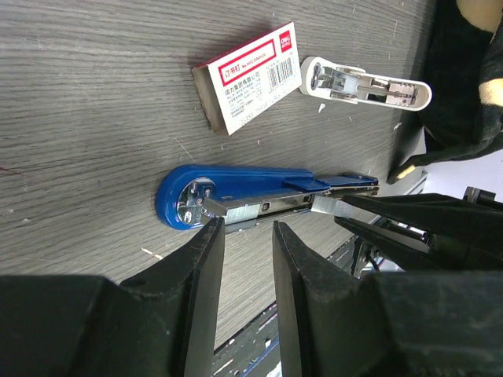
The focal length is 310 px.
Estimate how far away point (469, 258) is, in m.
0.19
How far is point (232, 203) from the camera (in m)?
0.17
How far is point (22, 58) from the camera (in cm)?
10.2
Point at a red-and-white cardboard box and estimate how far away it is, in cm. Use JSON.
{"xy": [245, 80], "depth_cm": 16.0}
